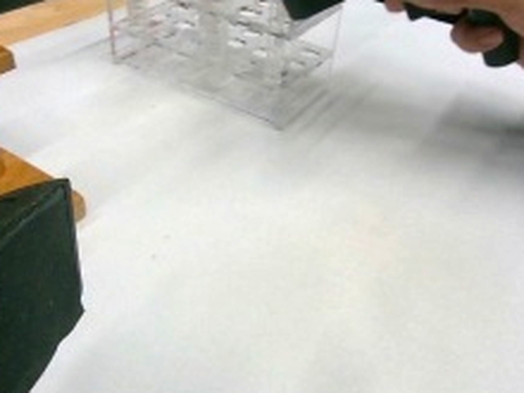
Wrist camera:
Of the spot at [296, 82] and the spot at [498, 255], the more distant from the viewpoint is the spot at [296, 82].
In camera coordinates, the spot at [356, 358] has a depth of 23.1 cm.
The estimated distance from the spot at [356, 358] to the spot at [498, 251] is 11.8 cm.
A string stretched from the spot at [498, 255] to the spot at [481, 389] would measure 8.9 cm.
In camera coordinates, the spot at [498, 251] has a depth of 29.1 cm.
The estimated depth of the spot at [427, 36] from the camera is 51.5 cm.
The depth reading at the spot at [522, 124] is 40.0 cm.
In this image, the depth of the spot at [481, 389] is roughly 22.5 cm.
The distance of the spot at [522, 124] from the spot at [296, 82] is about 18.6 cm.
